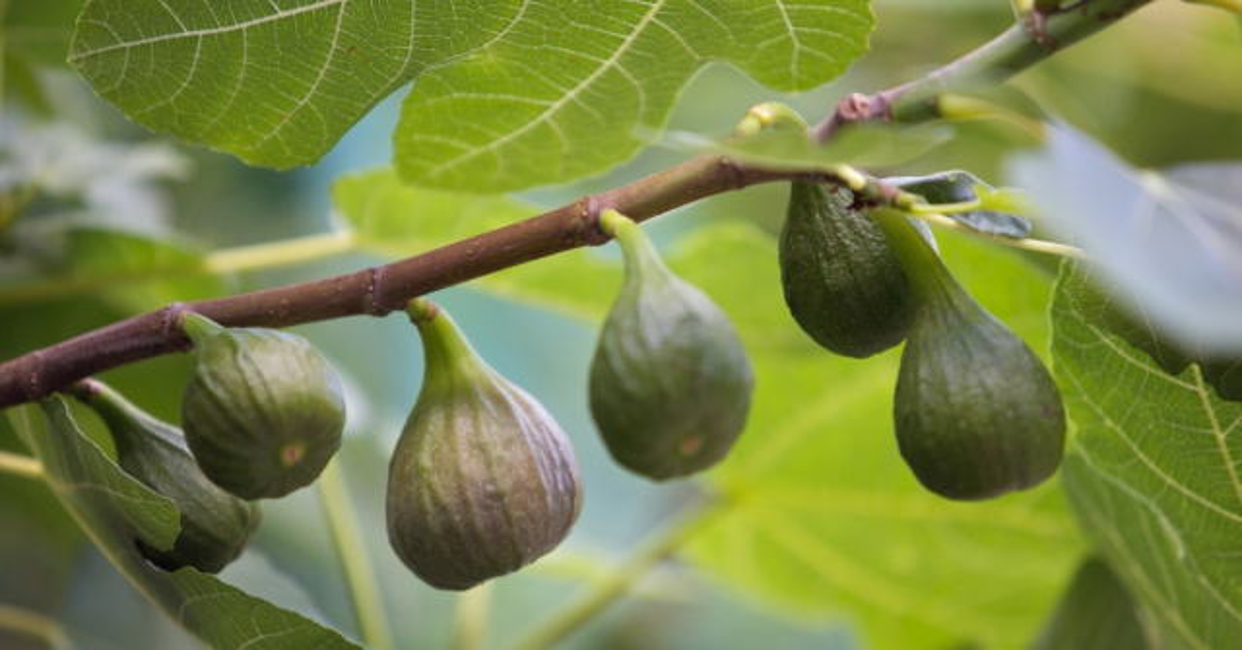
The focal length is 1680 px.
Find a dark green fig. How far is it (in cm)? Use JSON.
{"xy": [474, 470], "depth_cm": 39.5}
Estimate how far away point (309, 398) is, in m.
0.389
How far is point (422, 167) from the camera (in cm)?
48.4
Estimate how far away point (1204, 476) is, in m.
0.449
